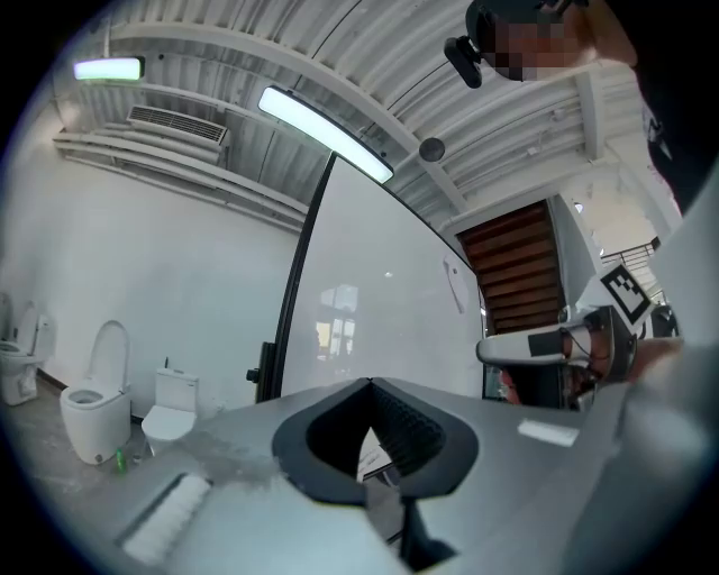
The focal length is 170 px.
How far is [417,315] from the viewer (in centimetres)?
52.2

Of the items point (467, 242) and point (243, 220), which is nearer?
point (243, 220)

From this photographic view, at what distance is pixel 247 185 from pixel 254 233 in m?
0.567

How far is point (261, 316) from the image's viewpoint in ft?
5.534

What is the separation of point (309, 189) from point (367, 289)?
1.949m

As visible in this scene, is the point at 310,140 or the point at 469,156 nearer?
the point at 310,140

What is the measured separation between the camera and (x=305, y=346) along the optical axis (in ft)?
0.928

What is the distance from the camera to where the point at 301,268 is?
1.007 feet

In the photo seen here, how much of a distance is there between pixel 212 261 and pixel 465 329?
225.8 cm

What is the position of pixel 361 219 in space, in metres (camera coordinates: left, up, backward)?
(0.003, 0.194, -0.445)

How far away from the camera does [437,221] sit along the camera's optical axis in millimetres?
2021

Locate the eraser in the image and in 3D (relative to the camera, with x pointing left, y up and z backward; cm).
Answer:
[453,285], at (-43.9, 2.0, -76.2)

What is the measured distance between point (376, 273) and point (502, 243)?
2.478 m

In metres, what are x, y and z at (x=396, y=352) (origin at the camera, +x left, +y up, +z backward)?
(-0.089, -0.165, -0.430)

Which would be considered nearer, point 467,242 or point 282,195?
point 282,195

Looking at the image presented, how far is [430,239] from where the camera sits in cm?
70.6

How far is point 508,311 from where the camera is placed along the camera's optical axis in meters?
2.396

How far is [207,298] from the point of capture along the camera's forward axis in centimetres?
135.0
